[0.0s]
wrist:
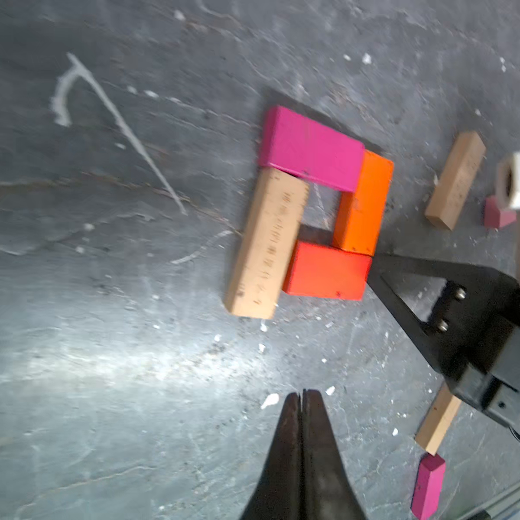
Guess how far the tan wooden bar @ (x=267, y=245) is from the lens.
15.5 centimeters or so.
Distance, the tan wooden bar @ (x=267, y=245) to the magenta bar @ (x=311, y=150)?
About 5.3 centimeters, straight-line.
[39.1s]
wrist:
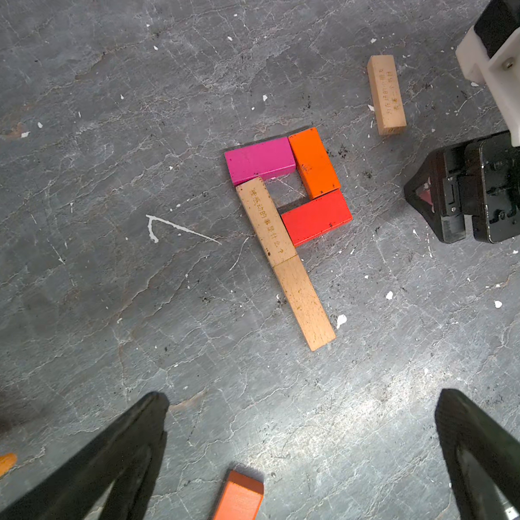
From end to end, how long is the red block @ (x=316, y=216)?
5.9 centimeters or so.
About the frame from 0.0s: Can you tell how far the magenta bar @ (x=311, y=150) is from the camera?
About 15.8 centimeters from the camera.
